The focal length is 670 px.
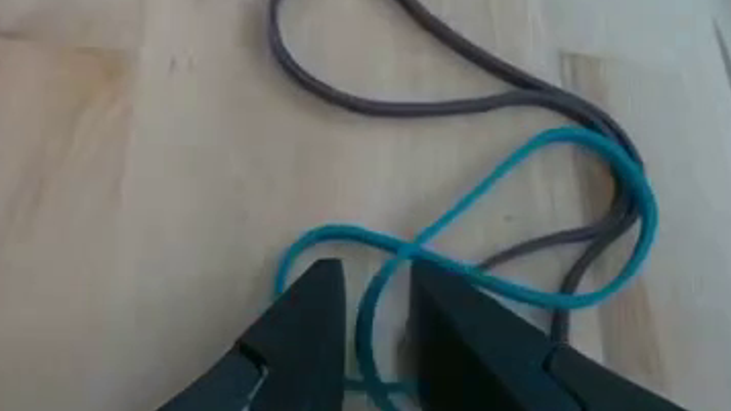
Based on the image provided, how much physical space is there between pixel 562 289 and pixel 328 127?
0.174 feet

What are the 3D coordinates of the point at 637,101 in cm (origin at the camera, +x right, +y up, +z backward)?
(5.9, 2.3, -14.8)

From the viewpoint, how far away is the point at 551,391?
2.66 inches

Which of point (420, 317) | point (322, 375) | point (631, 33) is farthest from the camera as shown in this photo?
point (631, 33)

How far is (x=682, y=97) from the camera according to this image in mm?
152

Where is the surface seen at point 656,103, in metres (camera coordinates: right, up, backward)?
(0.064, 0.023, -0.149)

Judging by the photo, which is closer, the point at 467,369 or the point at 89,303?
the point at 467,369

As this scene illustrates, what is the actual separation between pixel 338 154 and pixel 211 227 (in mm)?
28

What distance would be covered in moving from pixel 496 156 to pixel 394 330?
0.042 metres

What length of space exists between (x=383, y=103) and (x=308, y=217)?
0.093 feet

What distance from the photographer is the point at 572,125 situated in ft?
0.465

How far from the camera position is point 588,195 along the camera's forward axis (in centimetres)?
13.6

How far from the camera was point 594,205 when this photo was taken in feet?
0.443

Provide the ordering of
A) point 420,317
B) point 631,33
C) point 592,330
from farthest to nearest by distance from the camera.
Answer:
point 631,33 > point 592,330 > point 420,317

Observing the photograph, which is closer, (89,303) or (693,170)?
(89,303)

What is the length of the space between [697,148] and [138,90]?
0.383 ft

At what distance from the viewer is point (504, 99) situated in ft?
0.453

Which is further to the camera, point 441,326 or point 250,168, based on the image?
point 250,168

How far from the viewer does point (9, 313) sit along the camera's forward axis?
10.1 cm

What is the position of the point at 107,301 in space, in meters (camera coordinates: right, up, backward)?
(-0.041, -0.015, -0.105)

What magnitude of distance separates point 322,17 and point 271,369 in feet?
0.284

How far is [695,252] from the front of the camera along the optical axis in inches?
5.39

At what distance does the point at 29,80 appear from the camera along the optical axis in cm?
11.5
